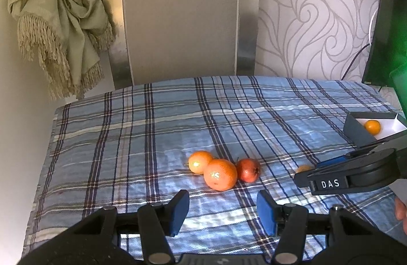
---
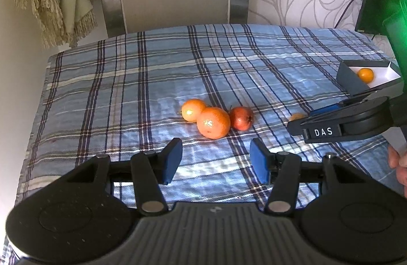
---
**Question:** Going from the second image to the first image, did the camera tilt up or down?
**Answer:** up

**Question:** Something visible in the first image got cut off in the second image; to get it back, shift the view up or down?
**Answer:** up

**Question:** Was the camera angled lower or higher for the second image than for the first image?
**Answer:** lower

